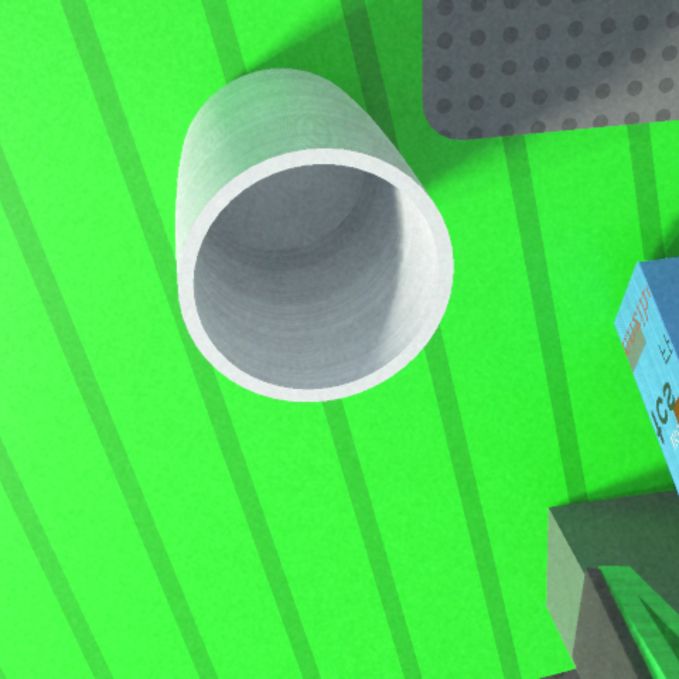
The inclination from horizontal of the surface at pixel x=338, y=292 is 88°.
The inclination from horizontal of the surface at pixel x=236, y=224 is 0°.
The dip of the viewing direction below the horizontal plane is 61°.
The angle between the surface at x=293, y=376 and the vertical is 0°.
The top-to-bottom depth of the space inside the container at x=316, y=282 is 0.098m.
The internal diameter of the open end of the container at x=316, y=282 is 0.069m.
